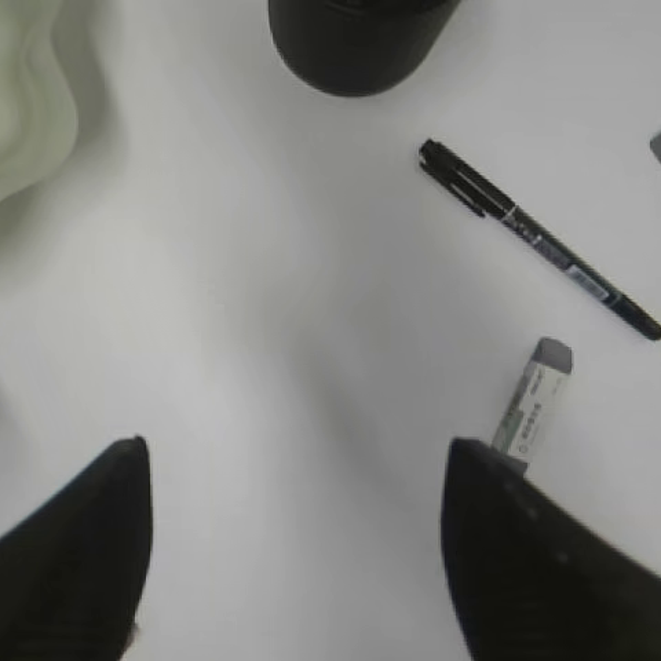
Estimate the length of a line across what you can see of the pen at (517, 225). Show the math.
True span ≈ 13.8 cm
Edges: (422, 149), (659, 339)
Span in pixels = √((659 - 422)² + (339 - 149)²) = 304 px
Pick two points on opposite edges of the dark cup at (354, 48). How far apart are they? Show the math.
True span ≈ 6.5 cm
Edges: (277, 48), (430, 48)
Span in pixels = 430 - 277 = 153 px
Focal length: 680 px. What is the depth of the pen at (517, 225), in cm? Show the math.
Distance = focal length · true span / span in pixels = 680 · 13.8 / 304 = 30.9 cm
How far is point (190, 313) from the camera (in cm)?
31.4
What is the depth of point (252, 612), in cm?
32.2
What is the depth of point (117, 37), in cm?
30.8
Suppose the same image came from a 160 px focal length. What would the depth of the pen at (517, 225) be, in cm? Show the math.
Distance = focal length · true span / span in pixels = 160 · 13.8 / 304 = 7.3 cm
